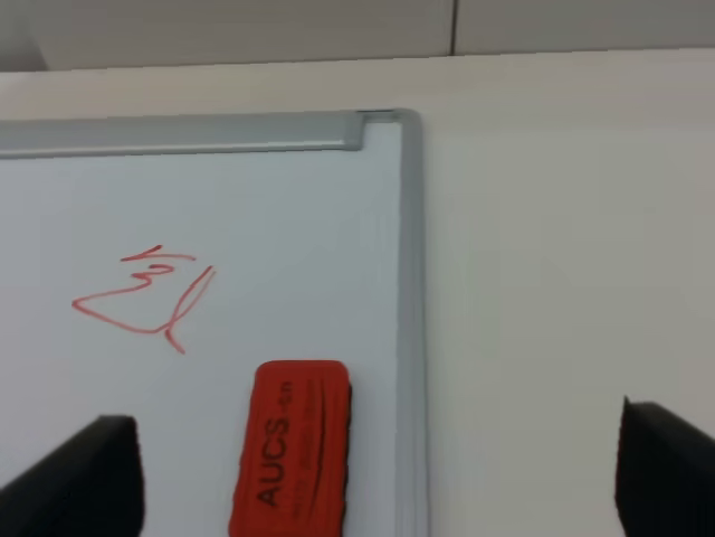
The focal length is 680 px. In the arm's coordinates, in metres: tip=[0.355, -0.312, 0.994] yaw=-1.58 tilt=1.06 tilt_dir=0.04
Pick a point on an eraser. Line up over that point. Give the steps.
Eraser: at (292, 449)
Going straight down, the gripper lands: below the image
Error right in the image: about -0.052 m
Error up in the image: about 0.104 m
Image right, in the arm's axes = (cos(yaw), sin(yaw)) = (cos(-1.58), sin(-1.58)) = (-0.009, -1.000)
Image up, in the arm's axes = (-sin(yaw), cos(yaw)) = (1.000, -0.009)
Move = error right * image right + error up * image up = -0.052 * (-0.009, -1.000) + 0.104 * (1.000, -0.009) = (0.104, 0.051) m
Target = tip + move = (0.355, -0.312) + (0.104, 0.051) = (0.459, -0.261) m
Length of the move = sqrt(0.104^2 + 0.051^2) = 0.116 m
Already lined up (within 0.02 m)? 0.116 >= 0.02, so no
